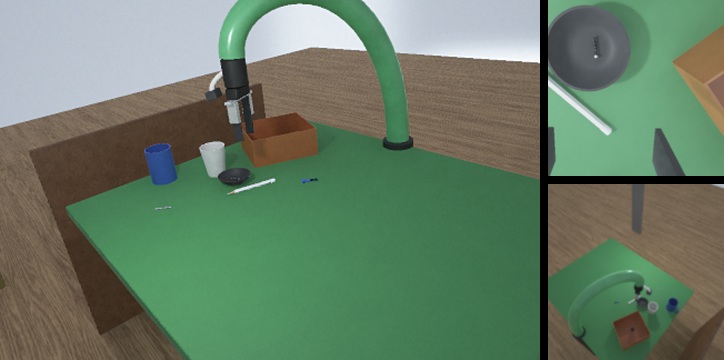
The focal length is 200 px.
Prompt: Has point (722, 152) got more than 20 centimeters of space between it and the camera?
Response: Yes

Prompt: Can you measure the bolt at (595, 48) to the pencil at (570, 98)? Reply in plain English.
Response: In the real scene, the bolt at (595, 48) and the pencil at (570, 98) are separated by 7.0 centimeters, point to point.

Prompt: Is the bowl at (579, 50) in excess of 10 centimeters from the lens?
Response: Yes

